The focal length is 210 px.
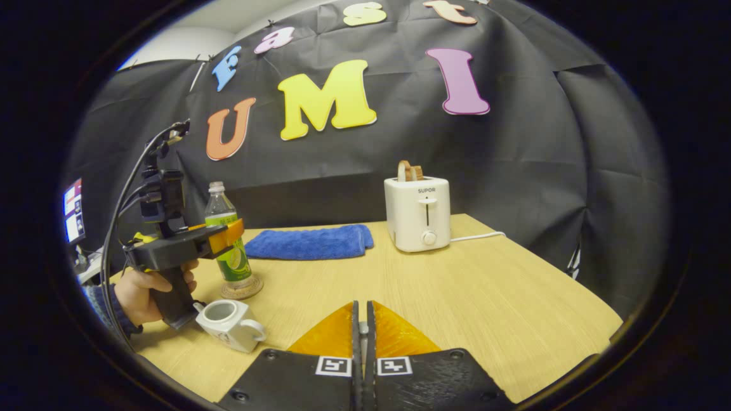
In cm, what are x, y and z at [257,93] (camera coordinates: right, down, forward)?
(-45.9, -55.0, 65.5)

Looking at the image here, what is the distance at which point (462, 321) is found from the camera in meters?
0.189

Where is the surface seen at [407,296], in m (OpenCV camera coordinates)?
(0.061, 0.150, 0.265)

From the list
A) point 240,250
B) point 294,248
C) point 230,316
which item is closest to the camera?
point 230,316

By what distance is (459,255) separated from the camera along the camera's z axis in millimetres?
368

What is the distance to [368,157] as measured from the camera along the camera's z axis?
604mm

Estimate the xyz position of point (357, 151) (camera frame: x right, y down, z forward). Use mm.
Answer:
(-24, -190, 608)

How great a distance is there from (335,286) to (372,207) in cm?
36.3

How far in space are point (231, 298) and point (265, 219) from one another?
48.5 cm

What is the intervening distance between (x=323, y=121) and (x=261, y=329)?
2.158ft

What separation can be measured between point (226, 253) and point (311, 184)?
1.375 ft

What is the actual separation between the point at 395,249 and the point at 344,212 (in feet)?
0.888

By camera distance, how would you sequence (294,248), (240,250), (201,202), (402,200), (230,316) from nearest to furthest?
(230,316) < (240,250) < (402,200) < (294,248) < (201,202)

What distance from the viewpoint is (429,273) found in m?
0.322

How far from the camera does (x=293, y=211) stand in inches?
26.89

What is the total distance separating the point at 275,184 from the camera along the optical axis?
2.204ft

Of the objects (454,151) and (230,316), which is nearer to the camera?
(230,316)

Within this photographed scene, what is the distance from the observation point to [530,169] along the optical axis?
0.471m

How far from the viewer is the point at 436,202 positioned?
1.233 ft

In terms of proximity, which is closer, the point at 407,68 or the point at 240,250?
the point at 240,250

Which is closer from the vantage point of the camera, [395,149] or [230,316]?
[230,316]

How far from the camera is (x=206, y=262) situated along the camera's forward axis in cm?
40.9

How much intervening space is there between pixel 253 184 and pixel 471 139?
77.0cm
